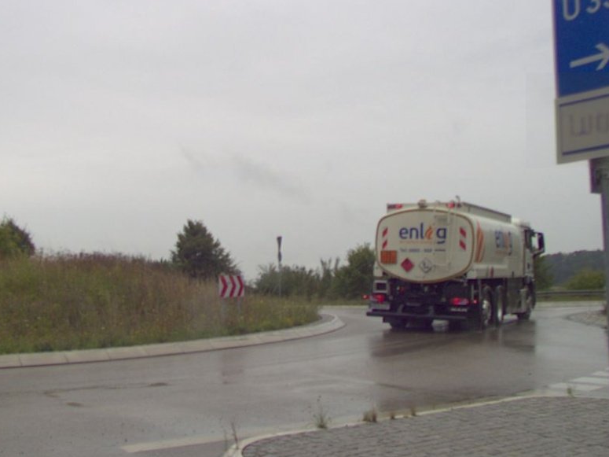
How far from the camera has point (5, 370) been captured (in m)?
11.7

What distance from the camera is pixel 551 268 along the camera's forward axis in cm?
634

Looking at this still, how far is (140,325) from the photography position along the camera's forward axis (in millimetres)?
16841

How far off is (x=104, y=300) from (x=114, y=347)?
3.78 meters

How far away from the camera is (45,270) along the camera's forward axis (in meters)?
19.0

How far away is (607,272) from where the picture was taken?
2596 inches

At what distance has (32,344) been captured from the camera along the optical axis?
13109mm

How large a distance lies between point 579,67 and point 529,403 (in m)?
3.03

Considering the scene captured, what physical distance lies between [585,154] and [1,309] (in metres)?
12.7

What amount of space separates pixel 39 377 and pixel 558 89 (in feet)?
29.3

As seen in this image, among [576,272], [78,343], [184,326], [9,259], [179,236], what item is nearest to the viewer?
[78,343]

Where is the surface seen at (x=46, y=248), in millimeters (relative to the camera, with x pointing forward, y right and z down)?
(19929, -6802, 494)

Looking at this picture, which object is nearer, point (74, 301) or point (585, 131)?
point (585, 131)

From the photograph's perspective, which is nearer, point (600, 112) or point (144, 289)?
point (600, 112)

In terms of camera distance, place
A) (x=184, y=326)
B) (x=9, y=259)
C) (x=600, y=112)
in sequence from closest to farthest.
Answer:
1. (x=600, y=112)
2. (x=184, y=326)
3. (x=9, y=259)

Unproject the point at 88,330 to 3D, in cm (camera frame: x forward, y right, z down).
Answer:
(1523, -435, 200)

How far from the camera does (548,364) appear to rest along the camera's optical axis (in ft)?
20.4

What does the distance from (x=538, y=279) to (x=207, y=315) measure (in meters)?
11.9

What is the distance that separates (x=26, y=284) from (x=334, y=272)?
3571cm

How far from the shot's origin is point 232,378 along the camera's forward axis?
35.2 feet

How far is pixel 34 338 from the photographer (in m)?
13.5

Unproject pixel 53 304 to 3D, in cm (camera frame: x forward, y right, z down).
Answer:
(1693, -565, 167)

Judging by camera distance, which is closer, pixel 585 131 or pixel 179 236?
pixel 585 131
